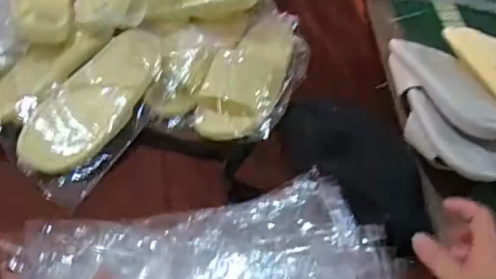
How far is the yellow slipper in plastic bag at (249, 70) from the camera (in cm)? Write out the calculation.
Edges: (273, 16), (219, 140)
Real span: about 20.8 cm
Span in the image = sqrt((273 - 219)^2 + (140 - 16)^2) = 135 px
Focal length: about 500 px
Distance = focal length * real span / span in the image = 500 * 20.8 / 135 = 77.0 cm
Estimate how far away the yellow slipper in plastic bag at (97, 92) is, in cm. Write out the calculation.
Edges: (20, 164), (159, 37)
Real span: about 26.9 cm
Span in the image = sqrt((159 - 20)^2 + (164 - 37)^2) = 188 px
Distance = focal length * real span / span in the image = 500 * 26.9 / 188 = 71.5 cm
